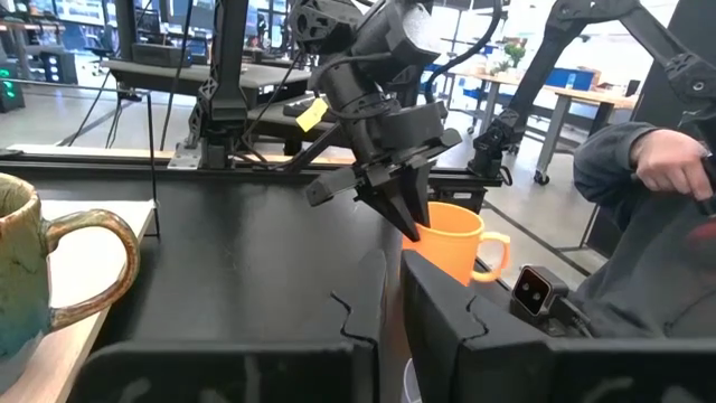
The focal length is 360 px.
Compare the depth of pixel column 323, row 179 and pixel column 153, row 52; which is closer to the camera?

Going with pixel column 323, row 179.

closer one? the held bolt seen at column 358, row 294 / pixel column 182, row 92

This photo doesn't show any held bolt.

